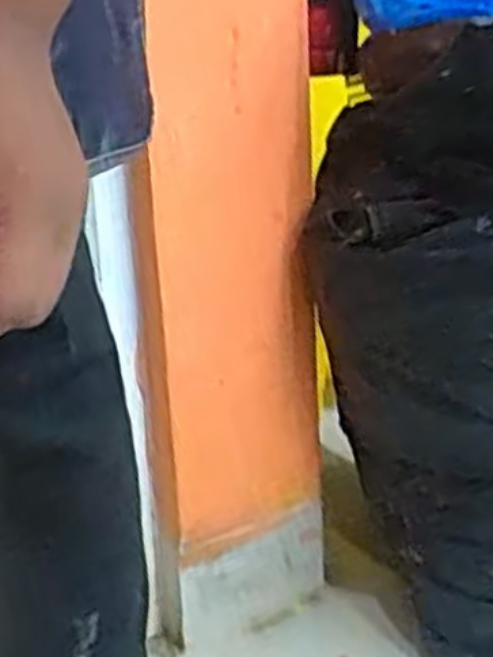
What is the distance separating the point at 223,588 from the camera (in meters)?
0.932

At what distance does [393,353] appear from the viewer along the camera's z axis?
0.839 meters

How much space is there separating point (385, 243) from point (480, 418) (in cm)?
16.1

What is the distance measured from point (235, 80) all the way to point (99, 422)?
386mm

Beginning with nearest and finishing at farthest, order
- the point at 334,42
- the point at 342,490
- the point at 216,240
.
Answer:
the point at 216,240 < the point at 334,42 < the point at 342,490

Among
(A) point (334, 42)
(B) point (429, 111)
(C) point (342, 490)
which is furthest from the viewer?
(C) point (342, 490)

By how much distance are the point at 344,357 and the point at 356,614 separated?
0.260m

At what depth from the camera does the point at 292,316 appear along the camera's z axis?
86.8 cm

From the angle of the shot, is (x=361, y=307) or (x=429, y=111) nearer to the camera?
(x=429, y=111)

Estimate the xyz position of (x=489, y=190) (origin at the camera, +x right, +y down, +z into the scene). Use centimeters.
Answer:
(17.7, -10.1, 71.5)

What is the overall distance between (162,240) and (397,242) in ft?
0.623

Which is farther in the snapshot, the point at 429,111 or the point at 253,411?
the point at 253,411

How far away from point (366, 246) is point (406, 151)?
0.095 metres

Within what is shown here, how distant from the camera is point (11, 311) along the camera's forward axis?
1.226 feet

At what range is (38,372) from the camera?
50.1 centimetres

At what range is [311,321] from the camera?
2.887 feet

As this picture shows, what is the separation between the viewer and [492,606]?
0.842 meters

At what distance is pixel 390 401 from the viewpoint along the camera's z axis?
2.808 feet

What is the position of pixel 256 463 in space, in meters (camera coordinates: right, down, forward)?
(0.008, 0.120, 0.889)

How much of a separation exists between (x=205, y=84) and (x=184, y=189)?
8.6 cm

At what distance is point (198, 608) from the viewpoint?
924mm

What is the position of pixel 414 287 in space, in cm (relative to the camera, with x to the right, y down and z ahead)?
(13.7, -3.4, 80.2)
